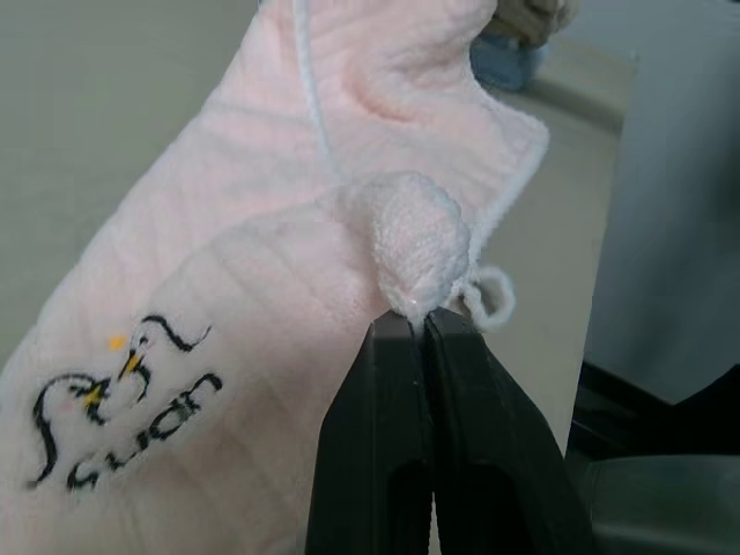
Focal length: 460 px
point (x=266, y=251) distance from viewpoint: 14 centimetres
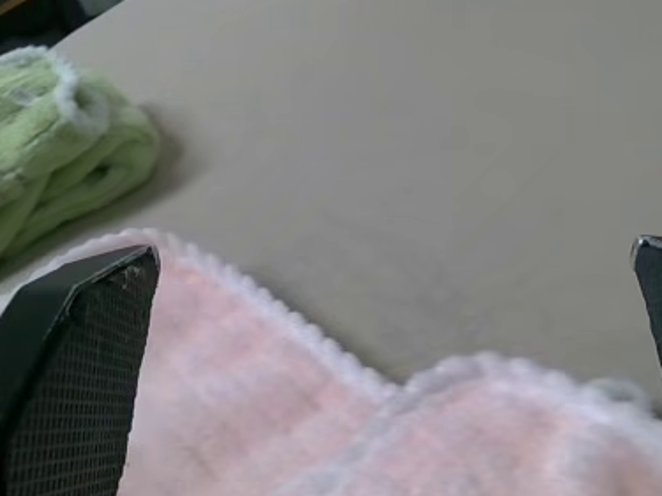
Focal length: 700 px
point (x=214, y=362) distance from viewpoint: 25 centimetres
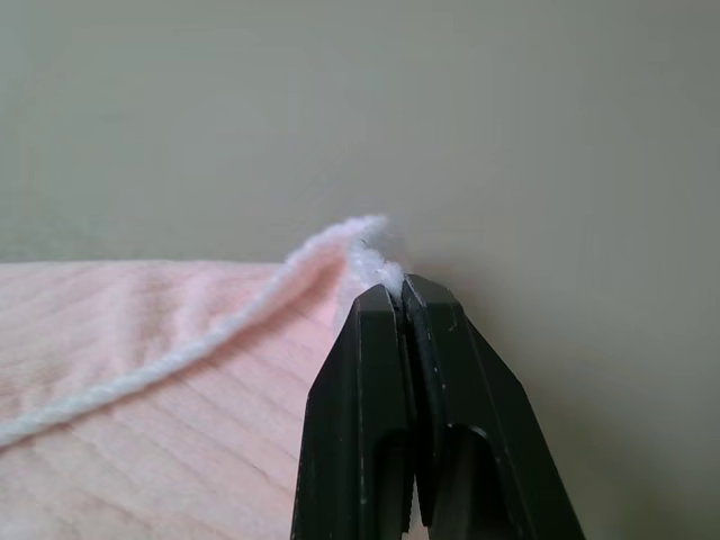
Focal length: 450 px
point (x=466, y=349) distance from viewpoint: 7 centimetres
